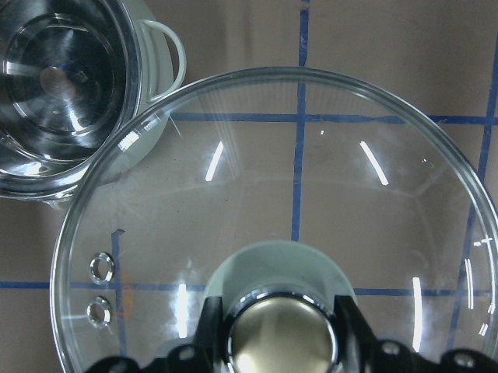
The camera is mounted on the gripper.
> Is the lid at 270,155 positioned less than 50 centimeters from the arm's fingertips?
Yes.
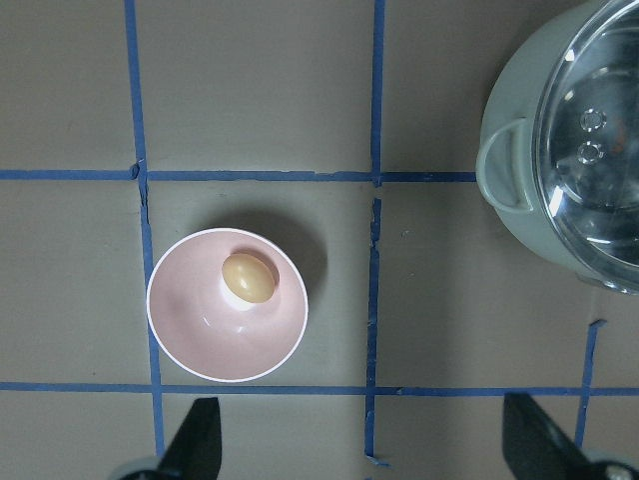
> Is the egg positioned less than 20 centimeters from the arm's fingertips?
No.
